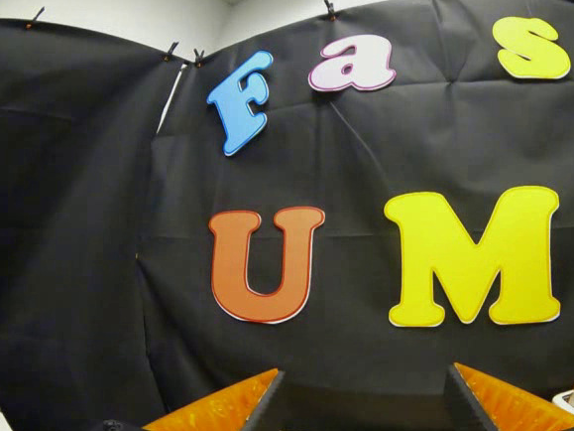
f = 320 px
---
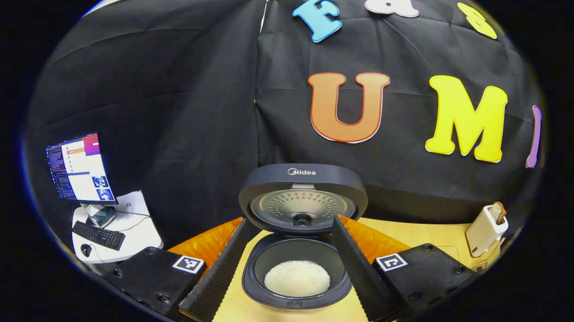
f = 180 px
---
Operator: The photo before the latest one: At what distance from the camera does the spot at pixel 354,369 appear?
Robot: About 54.9 centimetres.
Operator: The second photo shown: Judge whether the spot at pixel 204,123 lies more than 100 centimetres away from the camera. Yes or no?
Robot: No.
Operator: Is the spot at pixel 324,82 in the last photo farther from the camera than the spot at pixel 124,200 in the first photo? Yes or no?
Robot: No.
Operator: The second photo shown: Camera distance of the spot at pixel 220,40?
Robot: About 58.2 centimetres.
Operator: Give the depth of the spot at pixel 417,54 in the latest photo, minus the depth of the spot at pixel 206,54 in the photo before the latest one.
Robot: -73.3 centimetres.
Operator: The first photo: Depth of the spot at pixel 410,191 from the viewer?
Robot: About 55.7 centimetres.
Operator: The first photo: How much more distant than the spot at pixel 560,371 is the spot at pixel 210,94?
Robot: About 61.1 centimetres.
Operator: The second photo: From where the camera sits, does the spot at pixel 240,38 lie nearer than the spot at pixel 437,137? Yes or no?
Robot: No.
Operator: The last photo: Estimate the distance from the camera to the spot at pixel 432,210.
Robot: About 45.9 centimetres.
